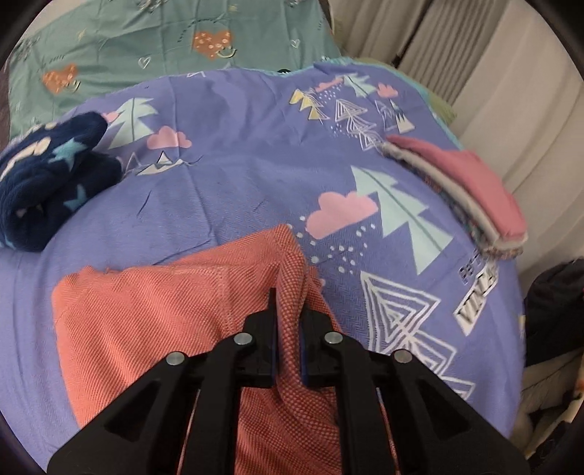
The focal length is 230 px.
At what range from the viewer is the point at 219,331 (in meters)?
0.118

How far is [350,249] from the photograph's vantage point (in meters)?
0.195

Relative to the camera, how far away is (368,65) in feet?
1.857

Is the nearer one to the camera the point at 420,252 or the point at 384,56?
the point at 420,252

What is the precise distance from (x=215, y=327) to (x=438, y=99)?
3.094 ft

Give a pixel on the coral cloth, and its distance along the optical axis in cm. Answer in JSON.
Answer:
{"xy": [146, 311], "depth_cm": 11.2}

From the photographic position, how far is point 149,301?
4.53 inches

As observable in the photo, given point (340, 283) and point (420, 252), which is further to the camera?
point (420, 252)

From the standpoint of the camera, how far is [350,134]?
460mm

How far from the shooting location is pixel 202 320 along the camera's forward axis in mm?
118

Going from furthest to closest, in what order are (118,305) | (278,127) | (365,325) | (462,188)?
(278,127), (462,188), (365,325), (118,305)

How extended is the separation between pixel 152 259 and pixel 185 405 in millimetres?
127

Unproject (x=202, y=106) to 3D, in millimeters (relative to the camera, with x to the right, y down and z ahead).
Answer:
(-182, -274, 386)

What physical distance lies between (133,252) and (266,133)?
1.183 feet

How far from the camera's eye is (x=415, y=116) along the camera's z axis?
1.695 ft

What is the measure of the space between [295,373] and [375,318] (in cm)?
10.5

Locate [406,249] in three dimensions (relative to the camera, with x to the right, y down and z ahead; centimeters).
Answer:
(11.9, 1.1, 20.6)

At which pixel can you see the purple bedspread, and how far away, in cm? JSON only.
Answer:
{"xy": [237, 183], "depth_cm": 21.9}

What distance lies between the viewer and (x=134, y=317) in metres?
0.107
